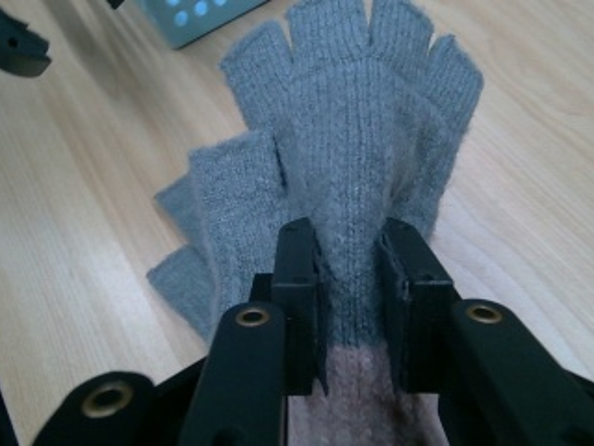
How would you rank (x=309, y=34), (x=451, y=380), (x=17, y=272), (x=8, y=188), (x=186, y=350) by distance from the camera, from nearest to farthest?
(x=451, y=380)
(x=309, y=34)
(x=186, y=350)
(x=17, y=272)
(x=8, y=188)

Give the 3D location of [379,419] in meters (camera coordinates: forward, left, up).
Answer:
(0.089, -0.018, -0.043)

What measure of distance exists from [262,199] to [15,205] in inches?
7.65

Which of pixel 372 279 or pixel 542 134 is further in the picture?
pixel 542 134

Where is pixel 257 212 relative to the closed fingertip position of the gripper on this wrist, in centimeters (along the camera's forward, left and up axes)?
(2.2, 2.6, 1.0)

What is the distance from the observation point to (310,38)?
0.409 ft

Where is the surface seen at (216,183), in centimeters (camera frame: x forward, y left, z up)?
(14.3, 2.8, 1.4)

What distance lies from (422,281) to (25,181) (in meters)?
0.265

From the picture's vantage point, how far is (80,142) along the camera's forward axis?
0.261m

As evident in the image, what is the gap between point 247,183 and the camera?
0.137 m

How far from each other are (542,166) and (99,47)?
1.001 ft

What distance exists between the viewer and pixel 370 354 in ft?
0.294

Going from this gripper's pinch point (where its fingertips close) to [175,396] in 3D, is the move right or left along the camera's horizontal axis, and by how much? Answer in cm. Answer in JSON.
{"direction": "left", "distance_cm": 3.2}

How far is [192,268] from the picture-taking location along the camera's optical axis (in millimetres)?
216

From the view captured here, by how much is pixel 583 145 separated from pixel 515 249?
8.3cm

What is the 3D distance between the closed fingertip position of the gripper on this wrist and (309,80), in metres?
0.048

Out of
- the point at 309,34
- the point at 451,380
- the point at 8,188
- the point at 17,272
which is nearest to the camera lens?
the point at 451,380

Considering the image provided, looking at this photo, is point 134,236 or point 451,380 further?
point 134,236

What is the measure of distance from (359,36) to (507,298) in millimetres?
154

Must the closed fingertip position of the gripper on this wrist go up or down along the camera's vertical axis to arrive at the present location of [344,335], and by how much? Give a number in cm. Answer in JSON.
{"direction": "down", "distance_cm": 1.9}

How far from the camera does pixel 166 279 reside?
215 mm

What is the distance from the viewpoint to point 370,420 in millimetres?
89

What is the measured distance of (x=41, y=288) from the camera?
0.740 ft

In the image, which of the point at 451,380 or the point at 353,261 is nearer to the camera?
the point at 451,380

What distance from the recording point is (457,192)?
0.227m

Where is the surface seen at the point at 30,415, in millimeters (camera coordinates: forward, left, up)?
(201, 131, -94)

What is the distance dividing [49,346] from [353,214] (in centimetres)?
19.6
